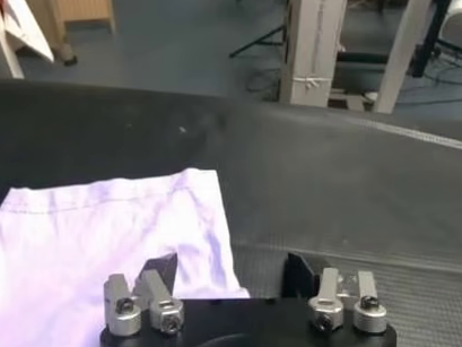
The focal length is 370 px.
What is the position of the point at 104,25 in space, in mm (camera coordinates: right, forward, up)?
(-878, 2538, 1024)

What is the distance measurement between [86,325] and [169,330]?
7.5 cm

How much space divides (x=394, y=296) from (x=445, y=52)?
2466mm

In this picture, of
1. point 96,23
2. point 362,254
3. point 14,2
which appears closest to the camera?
point 362,254

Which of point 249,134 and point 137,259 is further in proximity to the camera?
point 249,134

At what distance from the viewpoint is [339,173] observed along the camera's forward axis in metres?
0.289

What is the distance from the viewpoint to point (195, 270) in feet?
0.724

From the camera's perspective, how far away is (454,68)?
209.5 centimetres

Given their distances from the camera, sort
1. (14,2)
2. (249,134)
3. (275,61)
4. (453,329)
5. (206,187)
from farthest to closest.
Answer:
(275,61) → (14,2) → (249,134) → (206,187) → (453,329)

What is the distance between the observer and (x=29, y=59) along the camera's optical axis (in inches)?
84.81

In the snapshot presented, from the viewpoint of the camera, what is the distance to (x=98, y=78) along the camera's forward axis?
2.000 metres

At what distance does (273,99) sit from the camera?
1845 mm

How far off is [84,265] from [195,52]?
7.079ft

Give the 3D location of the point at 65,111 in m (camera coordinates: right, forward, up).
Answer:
(-0.157, 0.346, 0.059)

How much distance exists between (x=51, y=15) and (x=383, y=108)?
1697 millimetres

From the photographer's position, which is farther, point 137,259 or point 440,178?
point 440,178

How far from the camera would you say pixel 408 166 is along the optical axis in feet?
0.969

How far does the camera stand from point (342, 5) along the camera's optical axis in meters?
0.942

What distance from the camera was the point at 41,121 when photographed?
33.3 centimetres

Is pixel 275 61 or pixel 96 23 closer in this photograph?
pixel 275 61

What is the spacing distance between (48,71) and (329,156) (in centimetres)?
214.0

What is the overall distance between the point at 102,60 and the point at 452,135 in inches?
85.03

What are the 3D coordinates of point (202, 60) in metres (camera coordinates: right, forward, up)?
(-0.165, 2.157, 0.655)
